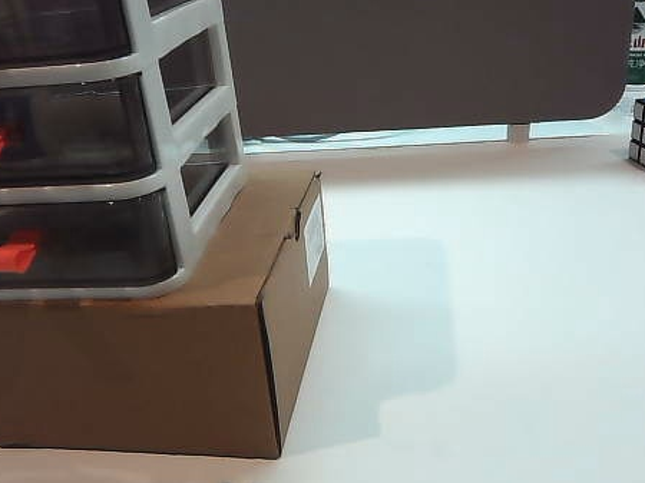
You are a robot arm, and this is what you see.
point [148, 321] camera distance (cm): 30.0
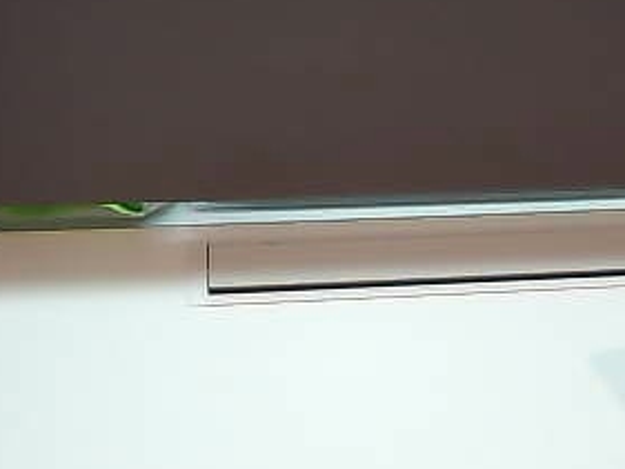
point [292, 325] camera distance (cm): 60.1
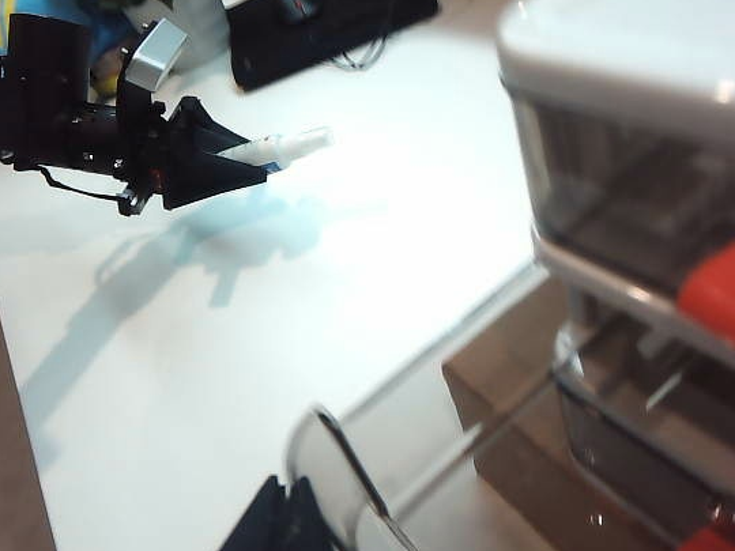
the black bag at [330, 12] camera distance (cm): 85.5
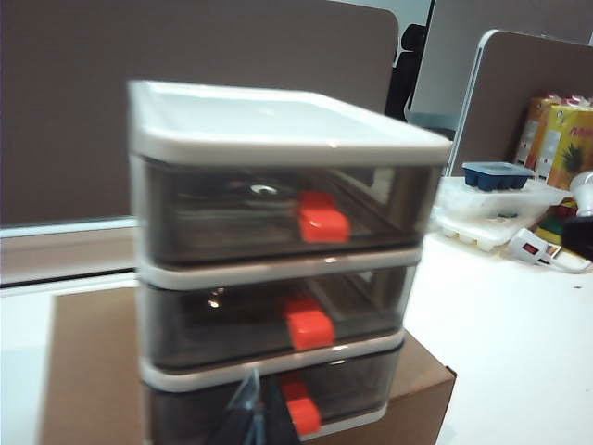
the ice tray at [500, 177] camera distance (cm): 72.7
